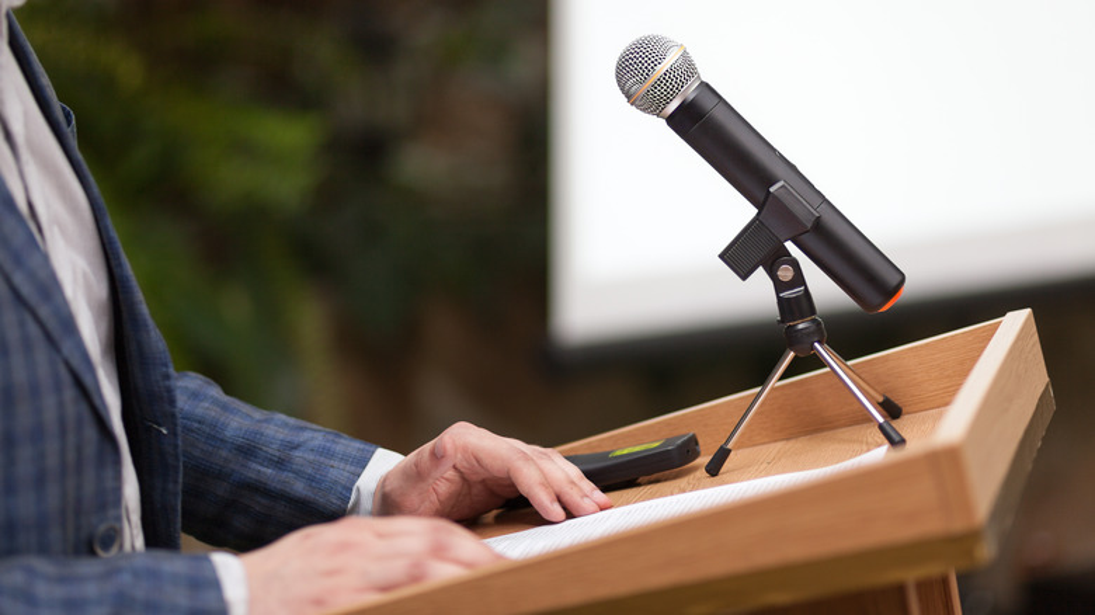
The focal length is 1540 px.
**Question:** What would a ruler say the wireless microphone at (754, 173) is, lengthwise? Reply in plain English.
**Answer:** Looks like 248 mm.

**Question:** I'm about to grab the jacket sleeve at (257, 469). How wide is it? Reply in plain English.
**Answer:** I'd estimate 136 mm.

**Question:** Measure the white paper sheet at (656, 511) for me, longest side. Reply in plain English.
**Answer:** Roughly 247 mm at its longest.

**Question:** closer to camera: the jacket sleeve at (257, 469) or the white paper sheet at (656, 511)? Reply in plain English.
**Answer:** I'd say the white paper sheet.

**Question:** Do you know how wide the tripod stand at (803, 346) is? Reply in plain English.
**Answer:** I'd say 111 mm.

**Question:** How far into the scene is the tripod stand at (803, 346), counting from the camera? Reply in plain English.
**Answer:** 1046 mm, roughly.

